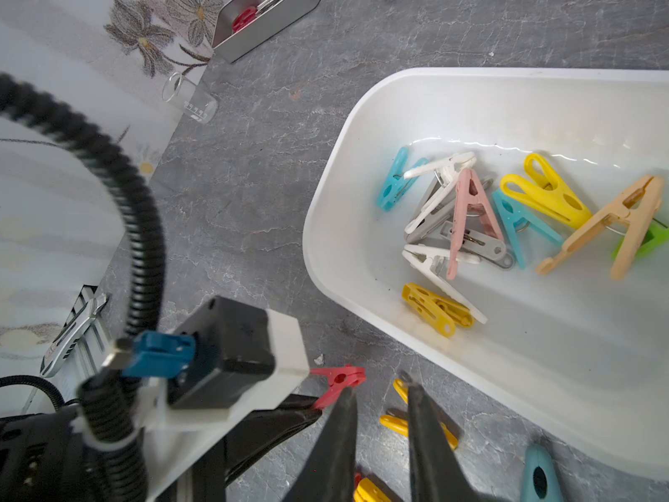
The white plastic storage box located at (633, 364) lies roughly 0.159 meters from the fingertips.
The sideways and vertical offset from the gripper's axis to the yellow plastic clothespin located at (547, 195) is 0.108 meters right and 0.032 meters up.
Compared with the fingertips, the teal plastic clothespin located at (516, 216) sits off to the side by 0.095 meters right.
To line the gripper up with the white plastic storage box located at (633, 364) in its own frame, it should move 0.144 meters right and 0.041 meters down.
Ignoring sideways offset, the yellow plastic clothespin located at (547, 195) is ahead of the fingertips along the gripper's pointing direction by 0.114 meters.
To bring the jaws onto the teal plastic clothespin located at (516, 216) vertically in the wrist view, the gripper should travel 0.016 meters up.
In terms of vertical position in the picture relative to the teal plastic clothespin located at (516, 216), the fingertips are further down.
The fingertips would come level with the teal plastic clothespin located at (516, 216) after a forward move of 0.120 meters.
